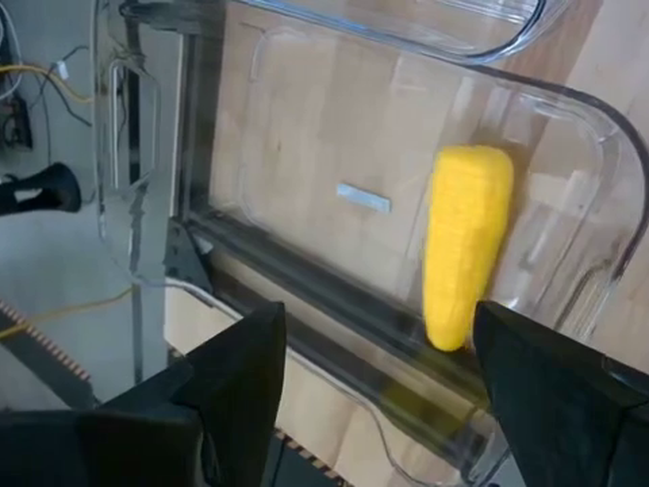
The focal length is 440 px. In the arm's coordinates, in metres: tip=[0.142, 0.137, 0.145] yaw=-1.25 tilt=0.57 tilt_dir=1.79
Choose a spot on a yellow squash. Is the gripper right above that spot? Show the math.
Yellow squash: pixel (464, 244)
Going straight down, the gripper lands at: (517, 209)
Error right in the picture ≈ -0.020 m
Error up in the picture ≈ -0.016 m
Picture right, in the arm's axes = (cos(yaw), sin(yaw)) = (cos(-1.25), sin(-1.25)) = (0.315, -0.949)
Picture up, in the arm's axes = (-sin(yaw), cos(yaw)) = (0.949, 0.315)
Move = error right · picture right + error up · picture up = -0.020 · (0.315, -0.949) + (-0.016) · (0.949, 0.315) = (-0.021, 0.014) m
Goal = tip + move = (0.142, 0.137) + (-0.021, 0.014) = (0.121, 0.151) m
Distance to move = √((-0.021)² + 0.014²) = 0.025 m
Lined up (within 0.02 m)? 0.025 ≥ 0.02, so no
